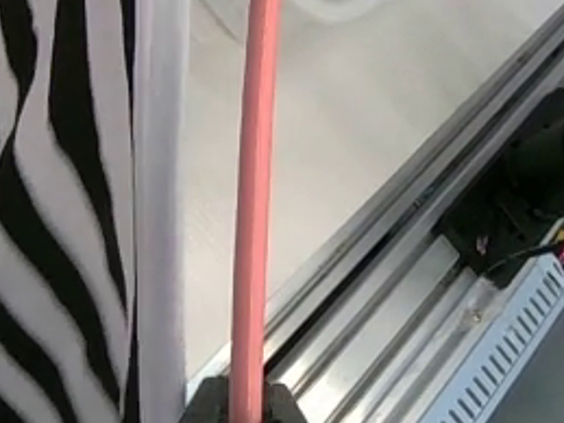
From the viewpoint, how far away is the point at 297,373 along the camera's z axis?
0.511 meters

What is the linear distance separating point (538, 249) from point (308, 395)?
0.218m

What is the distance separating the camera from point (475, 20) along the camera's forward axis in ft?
2.310

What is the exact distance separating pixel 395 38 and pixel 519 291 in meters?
0.209

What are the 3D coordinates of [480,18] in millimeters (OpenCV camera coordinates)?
(161, -156, 708)

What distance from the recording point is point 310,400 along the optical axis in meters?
0.512

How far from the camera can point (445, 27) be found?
0.683m

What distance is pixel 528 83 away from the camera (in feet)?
2.308

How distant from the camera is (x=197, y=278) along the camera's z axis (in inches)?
19.94

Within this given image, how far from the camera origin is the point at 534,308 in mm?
620

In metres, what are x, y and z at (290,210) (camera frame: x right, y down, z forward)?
(0.005, 0.000, 0.554)

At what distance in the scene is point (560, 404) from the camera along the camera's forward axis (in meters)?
0.611

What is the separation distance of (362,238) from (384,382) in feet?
0.320

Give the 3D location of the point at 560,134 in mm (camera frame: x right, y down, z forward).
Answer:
(192, -52, 594)

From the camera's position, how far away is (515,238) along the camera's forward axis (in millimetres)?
619
